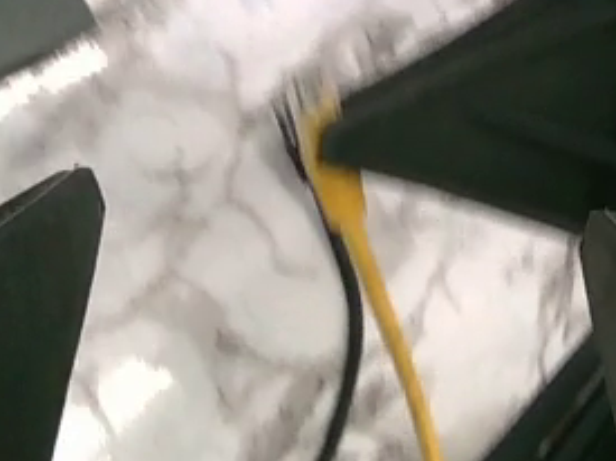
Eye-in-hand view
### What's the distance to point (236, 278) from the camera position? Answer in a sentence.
Point (236, 278) sits about 14.4 in away.

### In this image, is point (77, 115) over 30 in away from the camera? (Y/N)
N

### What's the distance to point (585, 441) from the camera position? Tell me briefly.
Close to 19.3 in.

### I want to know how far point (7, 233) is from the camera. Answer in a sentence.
The camera is 5.0 in from point (7, 233).

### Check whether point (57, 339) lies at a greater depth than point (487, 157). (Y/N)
N

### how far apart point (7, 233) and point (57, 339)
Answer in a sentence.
It comes to 0.8 in.

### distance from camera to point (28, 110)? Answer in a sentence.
That's 12.5 in.

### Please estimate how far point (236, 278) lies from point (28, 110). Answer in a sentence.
I get 4.1 in.

